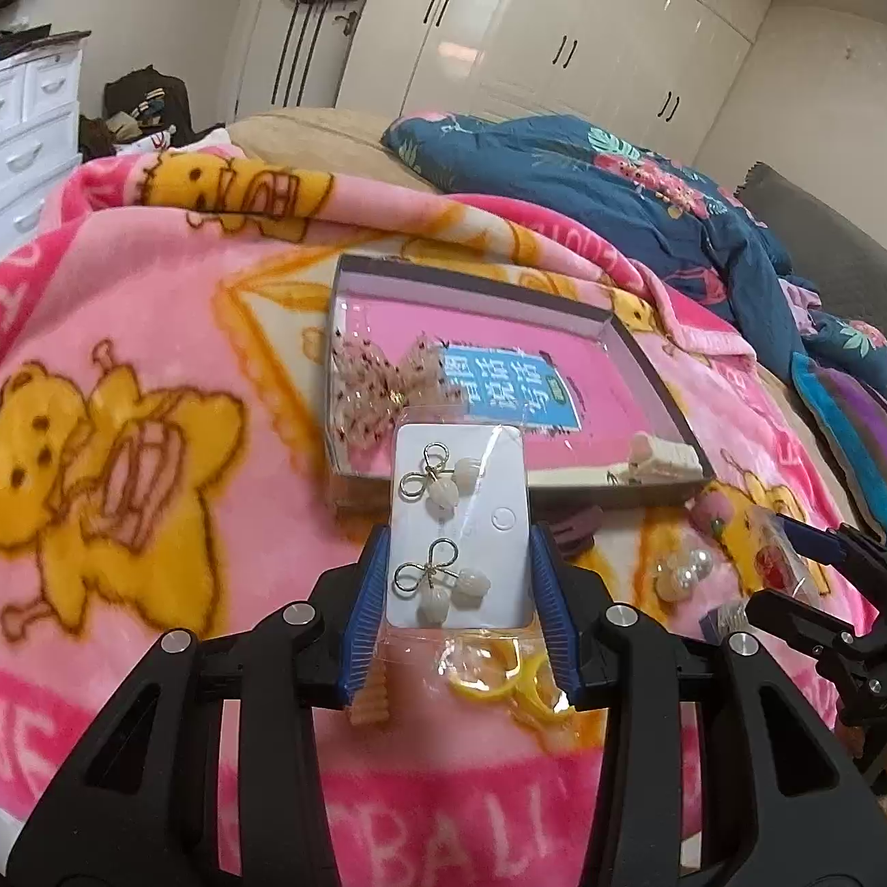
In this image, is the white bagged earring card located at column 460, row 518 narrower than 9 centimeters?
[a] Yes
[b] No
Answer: a
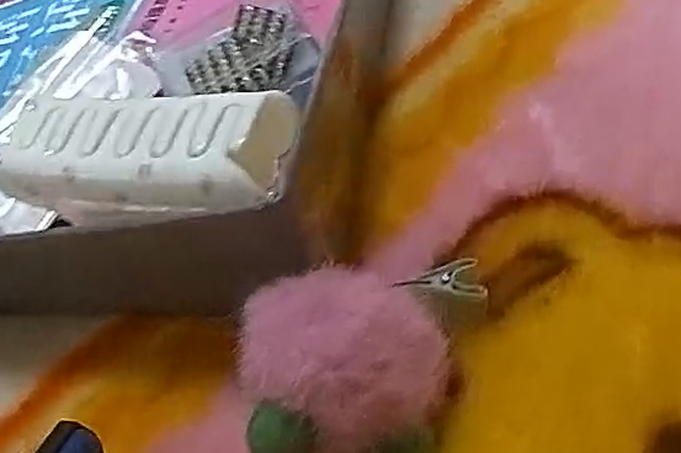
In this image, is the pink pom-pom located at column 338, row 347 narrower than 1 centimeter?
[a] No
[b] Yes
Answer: a
